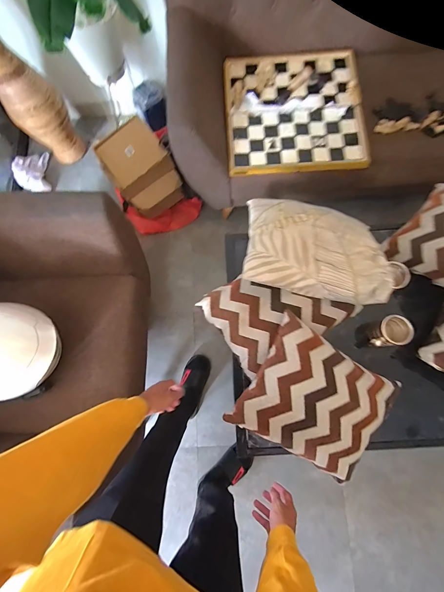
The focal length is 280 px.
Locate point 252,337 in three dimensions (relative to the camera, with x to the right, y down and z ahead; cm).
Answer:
(7.7, 10.2, 70.4)

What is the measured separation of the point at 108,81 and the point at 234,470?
174.2 cm

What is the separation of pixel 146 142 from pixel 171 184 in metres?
0.20

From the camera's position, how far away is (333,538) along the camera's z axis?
3.571 ft

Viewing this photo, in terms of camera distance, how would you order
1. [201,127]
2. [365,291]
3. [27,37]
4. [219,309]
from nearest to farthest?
[365,291], [219,309], [201,127], [27,37]

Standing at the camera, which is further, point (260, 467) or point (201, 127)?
point (260, 467)

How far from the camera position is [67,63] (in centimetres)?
145.0

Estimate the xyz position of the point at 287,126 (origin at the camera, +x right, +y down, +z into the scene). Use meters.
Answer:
(0.240, -0.621, 1.034)

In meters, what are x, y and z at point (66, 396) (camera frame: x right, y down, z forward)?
(-0.466, 0.301, 0.850)

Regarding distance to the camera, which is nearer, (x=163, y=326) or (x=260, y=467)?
(x=260, y=467)

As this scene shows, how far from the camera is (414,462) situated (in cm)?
115.0

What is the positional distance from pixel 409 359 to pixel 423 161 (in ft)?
2.32

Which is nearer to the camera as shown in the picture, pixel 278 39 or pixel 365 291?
pixel 365 291

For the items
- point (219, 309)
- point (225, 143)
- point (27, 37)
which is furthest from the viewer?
point (27, 37)

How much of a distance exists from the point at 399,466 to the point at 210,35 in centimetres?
180.8

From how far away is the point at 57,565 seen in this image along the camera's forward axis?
0.40 m

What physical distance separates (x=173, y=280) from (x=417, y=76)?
1.32m

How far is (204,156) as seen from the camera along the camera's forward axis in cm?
92.0

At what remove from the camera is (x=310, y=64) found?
107.1 cm

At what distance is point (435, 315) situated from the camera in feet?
2.64

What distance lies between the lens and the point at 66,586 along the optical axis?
1.224 feet

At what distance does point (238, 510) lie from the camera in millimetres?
1095

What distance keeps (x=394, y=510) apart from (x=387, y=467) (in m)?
0.15
